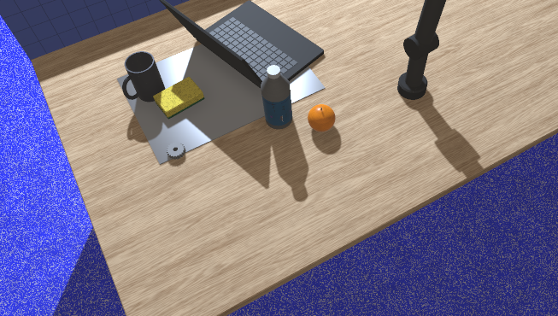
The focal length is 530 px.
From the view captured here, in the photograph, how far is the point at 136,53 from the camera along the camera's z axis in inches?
52.50

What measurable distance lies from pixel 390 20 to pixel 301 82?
0.344m

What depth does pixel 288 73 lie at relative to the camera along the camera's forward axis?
1.393 meters

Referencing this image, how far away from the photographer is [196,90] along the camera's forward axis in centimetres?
136.0

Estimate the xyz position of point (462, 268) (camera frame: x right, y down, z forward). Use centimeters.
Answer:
(67.1, 40.4, 189.2)

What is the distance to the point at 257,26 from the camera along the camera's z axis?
1500mm

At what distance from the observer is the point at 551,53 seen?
1.391 metres

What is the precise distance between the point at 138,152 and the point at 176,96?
0.172 m

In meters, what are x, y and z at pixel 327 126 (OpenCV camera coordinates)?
(0.118, -0.075, 1.263)

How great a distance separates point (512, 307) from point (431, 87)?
3.069 feet

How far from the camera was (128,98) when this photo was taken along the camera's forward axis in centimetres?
134.5

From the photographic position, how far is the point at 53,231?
82.72 inches

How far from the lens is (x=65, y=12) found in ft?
4.963

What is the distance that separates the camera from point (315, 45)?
144.3cm

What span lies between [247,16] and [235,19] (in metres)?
0.035

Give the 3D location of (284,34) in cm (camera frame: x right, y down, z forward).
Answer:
(1.5, -34.6, 147.5)
